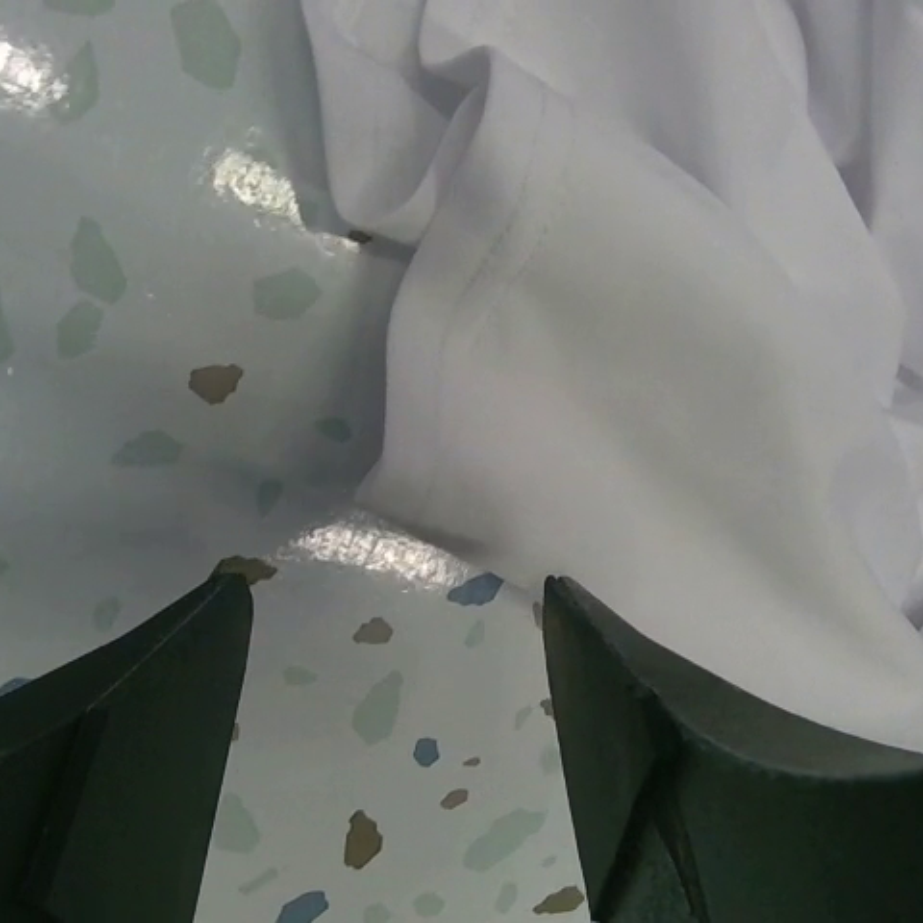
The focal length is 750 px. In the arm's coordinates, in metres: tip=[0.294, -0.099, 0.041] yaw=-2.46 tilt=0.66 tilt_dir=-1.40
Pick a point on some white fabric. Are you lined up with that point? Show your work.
White fabric: pixel (716, 325)
Going straight down, the gripper lands at: (348, 533)
Error right in the image ≈ 0.083 m
Error up in the image ≈ 0.048 m
Image right, in the arm's axes = (cos(yaw), sin(yaw)) = (cos(-2.46), sin(-2.46)) = (-0.777, -0.630)
Image up, in the arm's axes = (-sin(yaw), cos(yaw)) = (0.630, -0.777)
Move = error right · image right + error up · image up = 0.083 · (-0.777, -0.630) + 0.048 · (0.630, -0.777) = (-0.034, -0.090) m
Target = tip + move = (0.294, -0.099) + (-0.034, -0.090) = (0.260, -0.189) m
Length of the move = √((-0.034)² + (-0.090)²) = 0.096 m
Lined up (within 0.02 m)? 0.096 ≥ 0.02, so no
